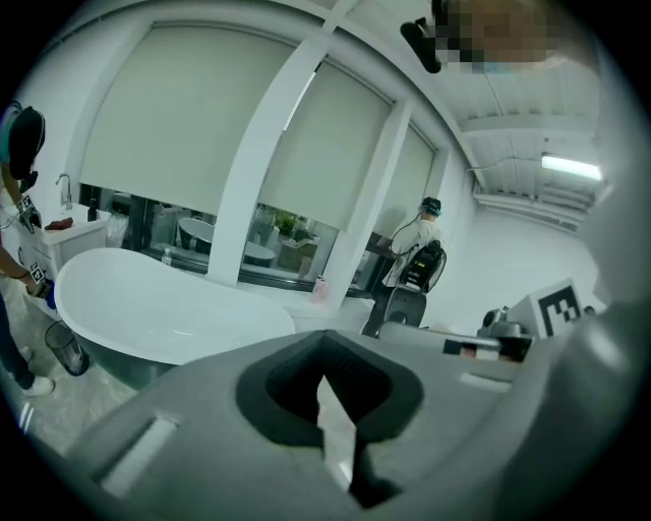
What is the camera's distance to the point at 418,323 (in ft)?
3.49

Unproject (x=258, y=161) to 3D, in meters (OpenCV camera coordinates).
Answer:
(-0.423, -0.616, 0.814)

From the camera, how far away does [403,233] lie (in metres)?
1.21

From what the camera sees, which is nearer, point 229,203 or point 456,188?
point 229,203

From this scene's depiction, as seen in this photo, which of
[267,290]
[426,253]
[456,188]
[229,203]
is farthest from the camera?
[456,188]

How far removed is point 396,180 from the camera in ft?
4.64

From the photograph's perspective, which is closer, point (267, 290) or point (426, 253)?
point (426, 253)

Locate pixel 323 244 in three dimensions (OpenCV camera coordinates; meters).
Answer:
(-0.030, -0.157, 1.555)

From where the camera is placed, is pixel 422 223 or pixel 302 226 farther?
pixel 302 226

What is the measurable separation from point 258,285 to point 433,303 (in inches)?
94.45

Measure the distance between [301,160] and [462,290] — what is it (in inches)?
111.39

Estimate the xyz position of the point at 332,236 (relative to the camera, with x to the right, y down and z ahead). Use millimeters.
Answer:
(53, -241, 1555)

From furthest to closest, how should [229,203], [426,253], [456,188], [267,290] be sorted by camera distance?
[456,188]
[267,290]
[426,253]
[229,203]

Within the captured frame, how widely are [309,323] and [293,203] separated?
3.378 feet

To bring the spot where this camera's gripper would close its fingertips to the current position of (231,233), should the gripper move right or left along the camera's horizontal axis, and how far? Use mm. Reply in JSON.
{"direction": "left", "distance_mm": 619}

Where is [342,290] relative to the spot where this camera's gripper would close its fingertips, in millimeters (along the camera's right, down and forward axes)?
(129, 219, 1242)

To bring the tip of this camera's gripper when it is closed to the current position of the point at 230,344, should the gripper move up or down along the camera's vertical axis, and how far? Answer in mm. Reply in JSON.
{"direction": "down", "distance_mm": 565}

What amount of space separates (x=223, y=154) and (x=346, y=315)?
5.528ft

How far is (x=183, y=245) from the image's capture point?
109.0 centimetres

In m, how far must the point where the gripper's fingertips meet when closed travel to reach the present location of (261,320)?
1.08

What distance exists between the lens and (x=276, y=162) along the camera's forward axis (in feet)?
3.15

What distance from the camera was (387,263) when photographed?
75.02 inches

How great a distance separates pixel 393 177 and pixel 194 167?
1702 mm

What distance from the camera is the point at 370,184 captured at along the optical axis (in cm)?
121.9

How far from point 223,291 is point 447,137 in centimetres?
270.9

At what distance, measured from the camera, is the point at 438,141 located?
1.33 metres

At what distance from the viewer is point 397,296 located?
115.2 centimetres
